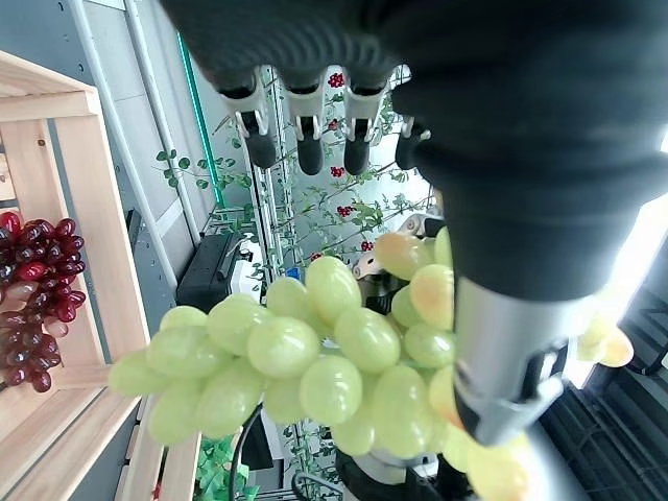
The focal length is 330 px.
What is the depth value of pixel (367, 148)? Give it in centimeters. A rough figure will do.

Roughly 18 cm from the viewpoint.

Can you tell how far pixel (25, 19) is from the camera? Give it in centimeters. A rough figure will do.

It's 39 cm away.

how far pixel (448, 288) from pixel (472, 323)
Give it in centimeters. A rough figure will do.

5 cm or so.

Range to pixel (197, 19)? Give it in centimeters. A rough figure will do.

Around 6 cm.

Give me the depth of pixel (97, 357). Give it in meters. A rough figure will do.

Maybe 0.39 m.

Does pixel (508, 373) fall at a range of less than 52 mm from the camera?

no

